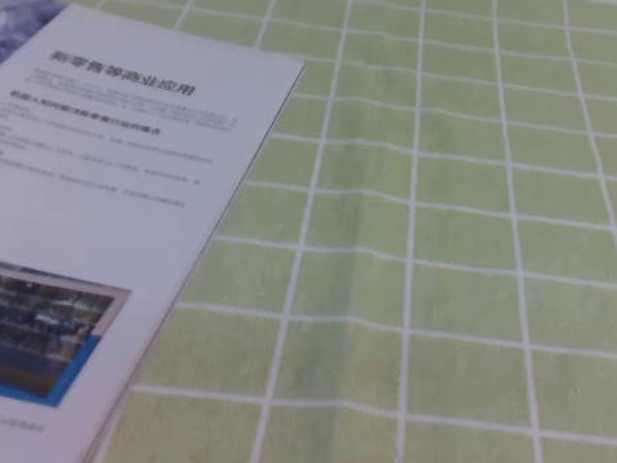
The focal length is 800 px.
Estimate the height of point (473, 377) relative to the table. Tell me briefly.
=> It's 0.0 centimeters up.
